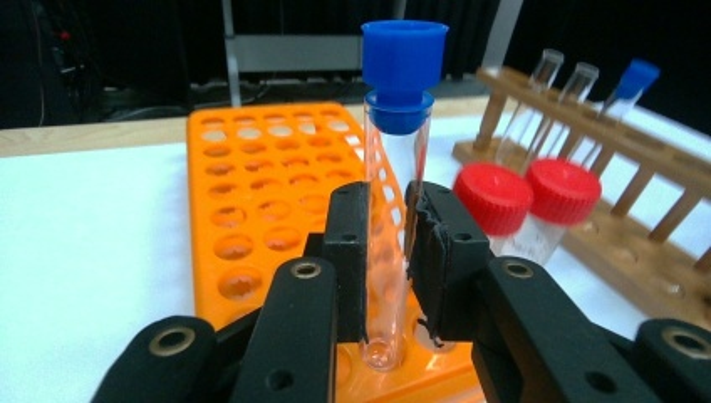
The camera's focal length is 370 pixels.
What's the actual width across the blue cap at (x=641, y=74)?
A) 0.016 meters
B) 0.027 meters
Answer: A
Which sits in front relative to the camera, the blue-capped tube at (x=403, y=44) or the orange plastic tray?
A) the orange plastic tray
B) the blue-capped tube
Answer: B
